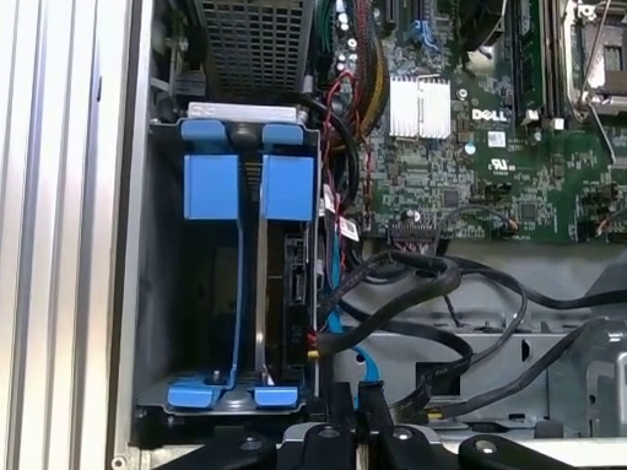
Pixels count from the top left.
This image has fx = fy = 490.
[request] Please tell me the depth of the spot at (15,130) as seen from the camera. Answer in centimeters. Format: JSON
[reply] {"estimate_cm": 33.5}
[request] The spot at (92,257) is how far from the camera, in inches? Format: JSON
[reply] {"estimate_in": 12.9}
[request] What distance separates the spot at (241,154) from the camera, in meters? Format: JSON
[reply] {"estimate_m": 0.208}
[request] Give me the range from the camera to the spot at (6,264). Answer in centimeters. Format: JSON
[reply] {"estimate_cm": 31.9}
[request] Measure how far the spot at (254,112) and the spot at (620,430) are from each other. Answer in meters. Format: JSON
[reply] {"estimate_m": 0.198}
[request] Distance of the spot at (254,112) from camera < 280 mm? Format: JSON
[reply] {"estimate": true}
